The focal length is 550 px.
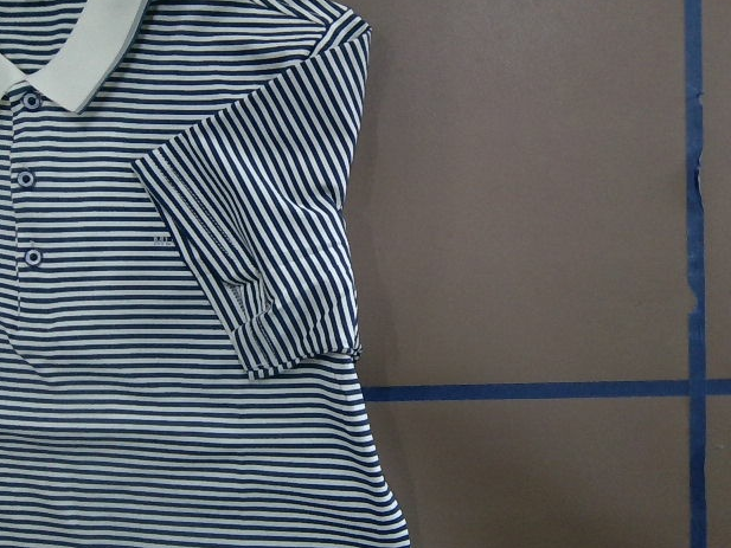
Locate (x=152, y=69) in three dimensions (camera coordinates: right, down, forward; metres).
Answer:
(-0.135, -0.130, 0.350)

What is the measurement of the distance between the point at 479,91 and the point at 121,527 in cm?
35.9

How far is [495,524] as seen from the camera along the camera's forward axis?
1.122ft

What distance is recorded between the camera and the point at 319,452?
337 millimetres

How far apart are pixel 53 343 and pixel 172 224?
0.357 feet

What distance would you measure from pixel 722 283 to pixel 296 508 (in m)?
0.30

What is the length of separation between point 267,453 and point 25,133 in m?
0.26

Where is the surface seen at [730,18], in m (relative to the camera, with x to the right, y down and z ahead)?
(0.220, -0.154, 0.326)

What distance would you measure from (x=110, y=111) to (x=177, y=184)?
0.06 m

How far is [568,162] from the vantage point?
33.5 centimetres

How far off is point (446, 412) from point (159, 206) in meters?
0.22

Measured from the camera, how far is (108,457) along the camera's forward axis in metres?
0.35

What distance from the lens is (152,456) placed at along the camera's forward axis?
0.35 m

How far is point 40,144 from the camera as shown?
13.86 inches

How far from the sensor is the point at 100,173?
0.35 m

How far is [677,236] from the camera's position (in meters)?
0.33

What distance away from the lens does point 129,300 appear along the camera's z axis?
35.0 centimetres

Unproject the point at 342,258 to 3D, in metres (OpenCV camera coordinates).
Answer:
(-0.014, -0.009, 0.333)
